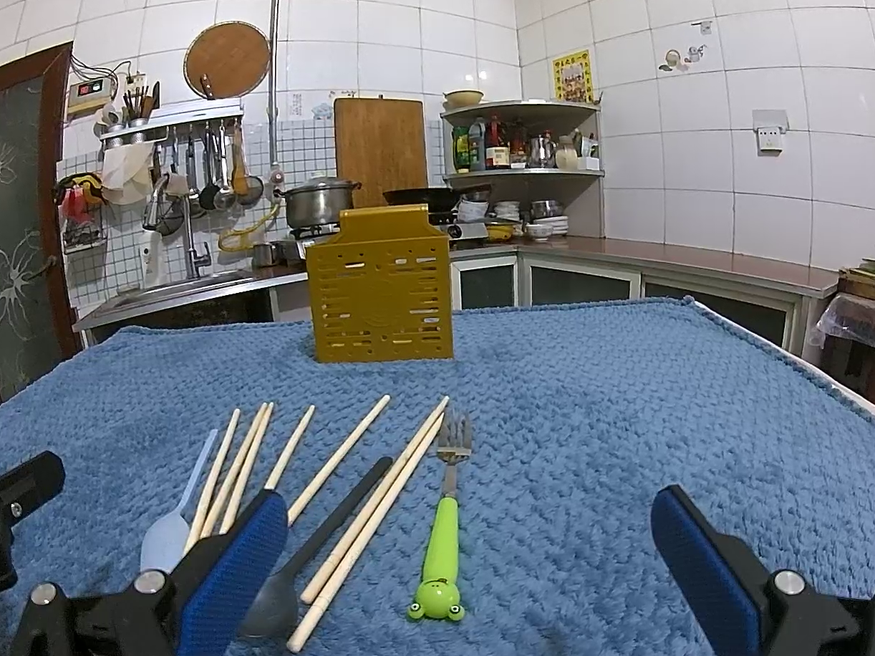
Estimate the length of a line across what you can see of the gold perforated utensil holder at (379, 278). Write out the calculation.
True span ≈ 14.9 cm
Edge pixels: (309, 287), (449, 280)
Span in pixels = √((449 - 309)² + (287 - 280)²) = 140 px
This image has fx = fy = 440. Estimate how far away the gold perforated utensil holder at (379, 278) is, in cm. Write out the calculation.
Distance from the camera = focal length · true span / span in pixels = 440 · 14.9 / 140 = 46.8 cm
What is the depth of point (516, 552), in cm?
20.1
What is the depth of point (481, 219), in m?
1.825
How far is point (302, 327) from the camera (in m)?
0.610
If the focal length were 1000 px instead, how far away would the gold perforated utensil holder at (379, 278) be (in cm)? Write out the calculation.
Distance from the camera = focal length · true span / span in pixels = 1000 · 14.9 / 140 = 106.4 cm
